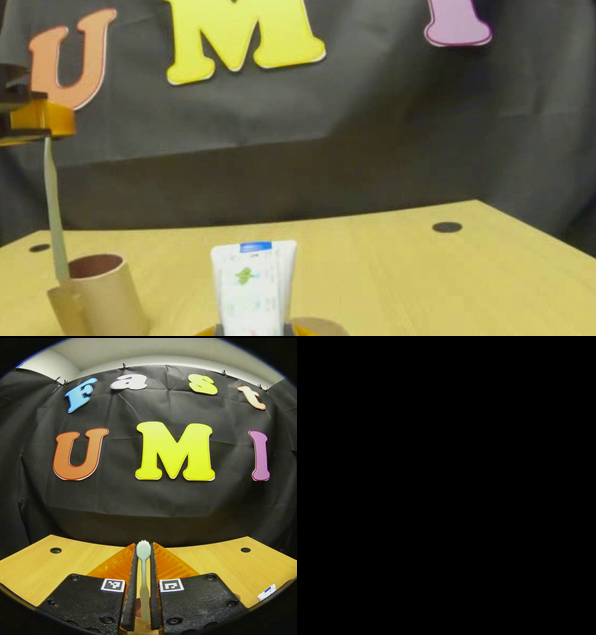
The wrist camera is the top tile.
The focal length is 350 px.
Tell me the distance from the camera to the beige cup at x=104, y=304. Reply in plain English.
Answer:
I'd say 0.242 m.
Is the wooden desktop at x=482, y=317 less than 0.6 m out from the lens?
Answer:
Yes.
Relative to the white toothpaste tube at x=255, y=317, how far back does the spot at pixel x=195, y=174 sit? Reply in plain English.
Answer:
My estimate is 0.574 m.
At what distance from the camera does the spot at pixel x=97, y=319 appear? Reply in plain English.
Answer:
It's 0.237 m away.
Measure how far the wooden desktop at x=482, y=317 and the beige cup at x=104, y=304 are from each other. Reply in plain English.
Answer:
Looks like 0.355 m.
Give me the direct distance from the spot at pixel x=165, y=32 to the white toothpaste tube at x=255, y=317. Reply in plain English.
Answer:
Roughly 0.780 m in a straight line.
Seen from the camera, which is farther off, the spot at pixel x=224, y=200 or the spot at pixel x=457, y=12? Reply in plain English.
Answer:
The spot at pixel x=224, y=200.
Estimate the true distance between the spot at pixel x=457, y=12 and the spot at pixel x=343, y=58. Reply in plain English.
Answer:
approx 0.268 m
